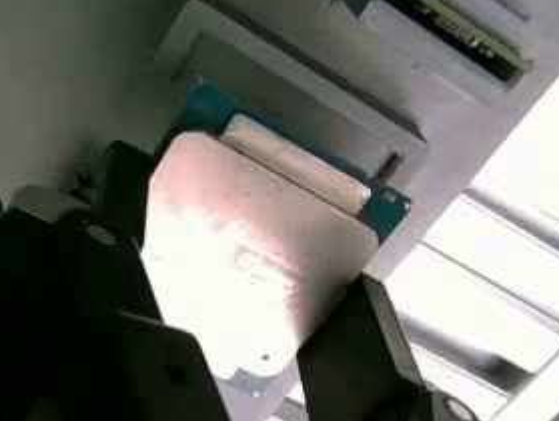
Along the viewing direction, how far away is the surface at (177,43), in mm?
154 millimeters
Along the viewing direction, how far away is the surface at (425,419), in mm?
120 millimeters
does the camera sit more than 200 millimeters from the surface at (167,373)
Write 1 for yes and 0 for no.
0
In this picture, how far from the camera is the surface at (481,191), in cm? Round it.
19 centimeters
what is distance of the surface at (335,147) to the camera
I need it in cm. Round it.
17 centimeters
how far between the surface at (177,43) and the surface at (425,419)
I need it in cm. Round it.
8 centimeters
